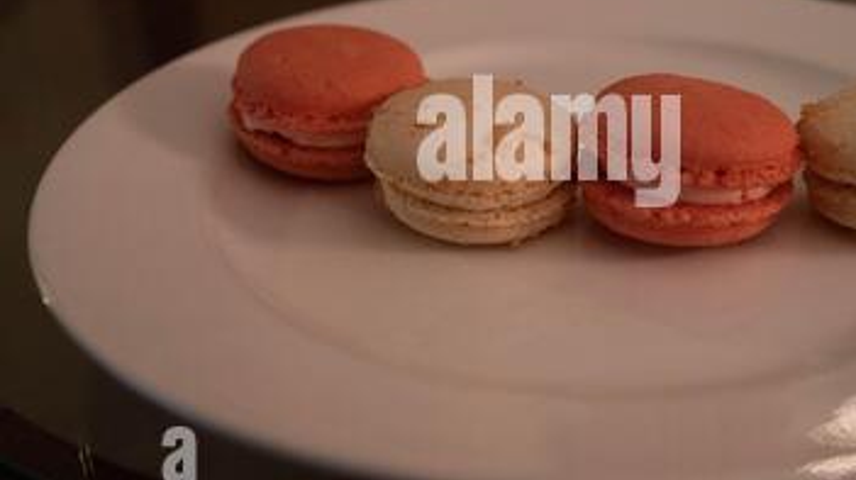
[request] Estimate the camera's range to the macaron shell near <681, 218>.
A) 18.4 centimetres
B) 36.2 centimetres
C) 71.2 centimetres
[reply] B)
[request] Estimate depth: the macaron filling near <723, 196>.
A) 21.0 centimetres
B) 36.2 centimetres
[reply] B)
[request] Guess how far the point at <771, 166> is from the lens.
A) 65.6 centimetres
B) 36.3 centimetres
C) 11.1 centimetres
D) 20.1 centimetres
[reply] B)
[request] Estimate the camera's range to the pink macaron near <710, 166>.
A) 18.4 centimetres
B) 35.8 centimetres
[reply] B)
